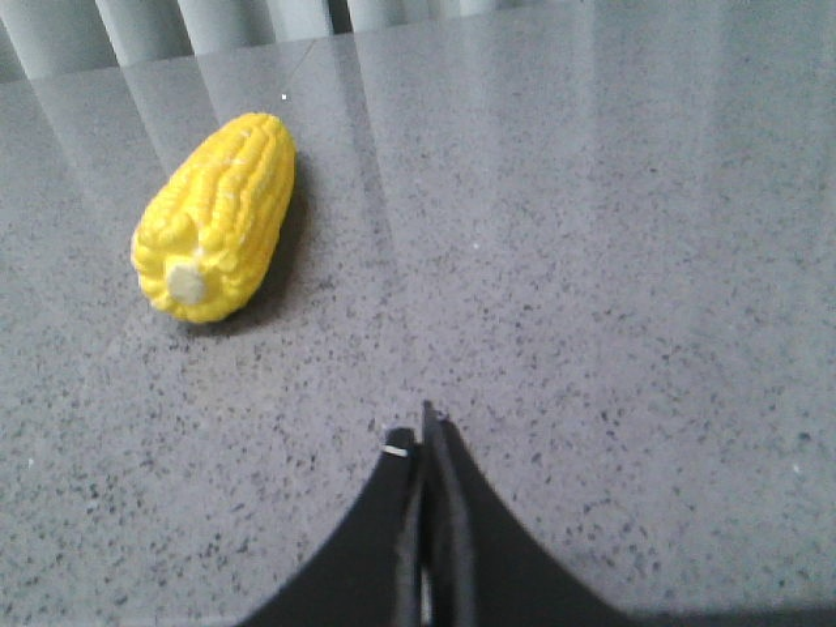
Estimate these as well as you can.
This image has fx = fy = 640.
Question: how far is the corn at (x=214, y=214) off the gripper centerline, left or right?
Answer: Left: 0.077 m

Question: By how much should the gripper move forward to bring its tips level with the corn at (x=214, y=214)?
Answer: 0.134 m

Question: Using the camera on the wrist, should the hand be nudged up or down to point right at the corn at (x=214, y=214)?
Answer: Up

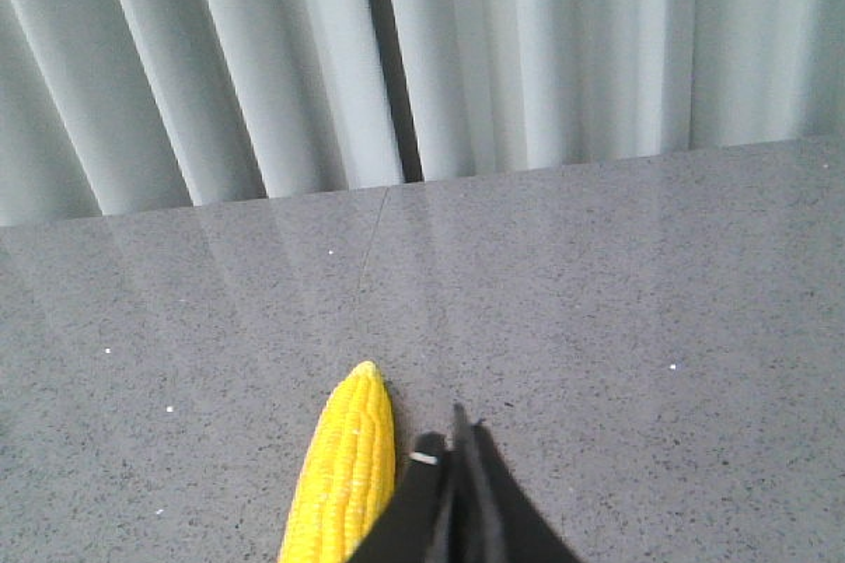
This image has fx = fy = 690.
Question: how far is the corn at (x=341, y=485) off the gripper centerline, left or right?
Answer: Left: 0.053 m

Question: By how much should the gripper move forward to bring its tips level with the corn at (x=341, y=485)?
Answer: 0.177 m

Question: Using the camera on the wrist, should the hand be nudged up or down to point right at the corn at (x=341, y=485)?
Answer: Down

